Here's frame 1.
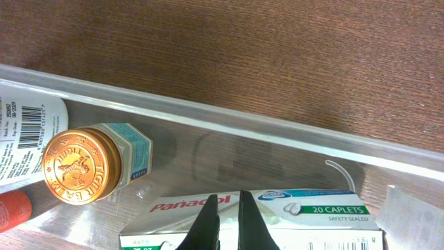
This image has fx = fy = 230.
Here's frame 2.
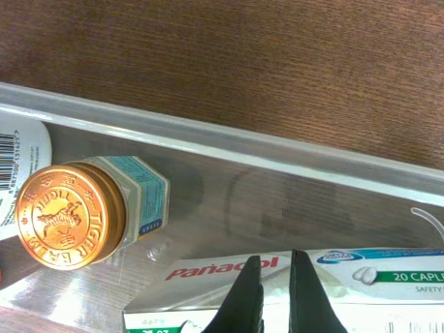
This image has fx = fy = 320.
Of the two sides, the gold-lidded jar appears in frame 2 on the left.
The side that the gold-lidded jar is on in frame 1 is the left.
